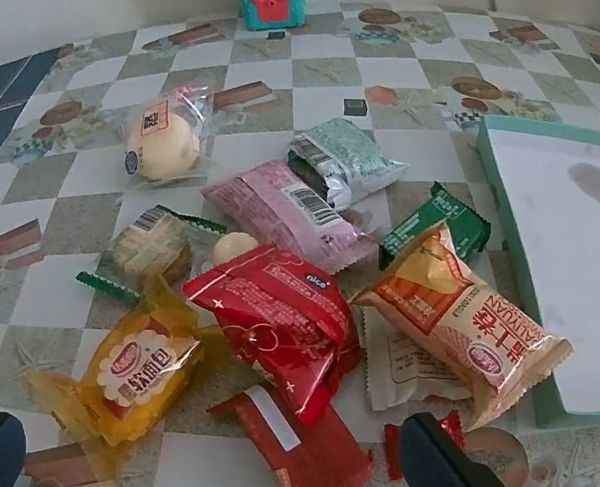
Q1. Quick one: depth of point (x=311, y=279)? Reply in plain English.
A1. The distance between the lens and point (x=311, y=279) is 0.223 meters.

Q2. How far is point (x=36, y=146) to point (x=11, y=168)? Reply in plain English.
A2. The 3D distance between point (x=36, y=146) and point (x=11, y=168) comes to 0.034 meters.

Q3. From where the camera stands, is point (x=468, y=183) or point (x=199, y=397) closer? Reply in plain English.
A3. Looking at point (x=468, y=183) and point (x=199, y=397), the camera sits closer to point (x=199, y=397).

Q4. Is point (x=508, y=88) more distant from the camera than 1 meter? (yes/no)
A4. No

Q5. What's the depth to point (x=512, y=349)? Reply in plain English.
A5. The camera sees point (x=512, y=349) at a depth of 0.180 meters.

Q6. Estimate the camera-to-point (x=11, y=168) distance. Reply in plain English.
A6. Point (x=11, y=168) has a depth from the camera of 0.369 meters.

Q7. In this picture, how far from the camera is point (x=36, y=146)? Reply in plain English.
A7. The distance between the lens and point (x=36, y=146) is 0.385 meters.

